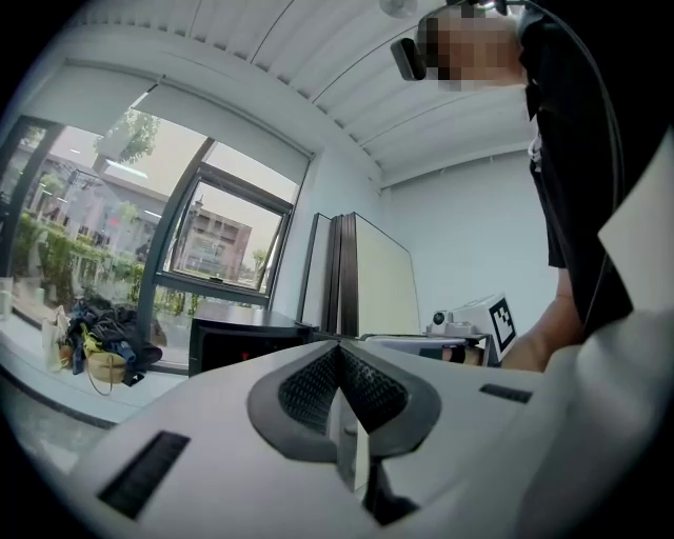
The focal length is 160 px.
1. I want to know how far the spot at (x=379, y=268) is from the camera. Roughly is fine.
107 cm
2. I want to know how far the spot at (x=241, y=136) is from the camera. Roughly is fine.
98 cm
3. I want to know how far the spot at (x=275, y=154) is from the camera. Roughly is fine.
120 cm
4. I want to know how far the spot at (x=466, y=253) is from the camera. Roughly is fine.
118 cm
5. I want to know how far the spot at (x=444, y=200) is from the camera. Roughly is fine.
140 cm
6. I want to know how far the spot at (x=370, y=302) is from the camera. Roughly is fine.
91 cm
